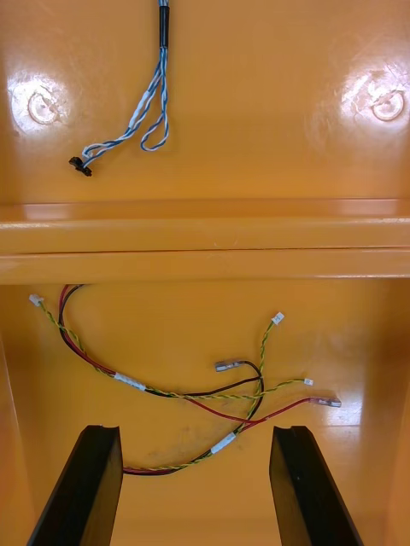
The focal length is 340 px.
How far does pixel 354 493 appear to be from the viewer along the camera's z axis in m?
0.280

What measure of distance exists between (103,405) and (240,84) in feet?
0.783

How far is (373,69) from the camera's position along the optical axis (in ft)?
0.642

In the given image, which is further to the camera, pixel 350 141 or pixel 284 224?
pixel 350 141

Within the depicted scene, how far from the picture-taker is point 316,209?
184mm

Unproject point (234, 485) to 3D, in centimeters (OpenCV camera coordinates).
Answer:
(3.0, 17.5, 27.5)

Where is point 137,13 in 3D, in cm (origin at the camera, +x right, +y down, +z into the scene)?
(-3.4, -14.5, 18.6)

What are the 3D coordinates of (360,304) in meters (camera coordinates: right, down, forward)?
(0.114, 0.023, 0.235)

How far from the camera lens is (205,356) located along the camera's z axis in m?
0.243

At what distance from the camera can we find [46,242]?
157mm

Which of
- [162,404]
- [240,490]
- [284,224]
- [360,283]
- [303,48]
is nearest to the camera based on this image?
[284,224]

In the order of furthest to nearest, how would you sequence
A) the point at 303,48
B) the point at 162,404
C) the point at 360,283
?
the point at 162,404
the point at 360,283
the point at 303,48

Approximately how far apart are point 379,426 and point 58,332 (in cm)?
25.5

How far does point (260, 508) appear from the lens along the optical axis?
0.282m

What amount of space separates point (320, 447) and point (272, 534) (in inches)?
3.82

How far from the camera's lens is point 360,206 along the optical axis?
0.200 metres

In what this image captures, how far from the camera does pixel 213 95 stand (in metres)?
0.198

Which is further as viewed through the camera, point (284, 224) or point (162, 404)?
point (162, 404)

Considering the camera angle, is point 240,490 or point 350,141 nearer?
point 350,141

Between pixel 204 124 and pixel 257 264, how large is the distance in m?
0.098

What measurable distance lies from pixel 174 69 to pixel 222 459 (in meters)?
0.279

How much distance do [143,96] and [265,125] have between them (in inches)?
2.92

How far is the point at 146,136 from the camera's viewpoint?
0.201 meters
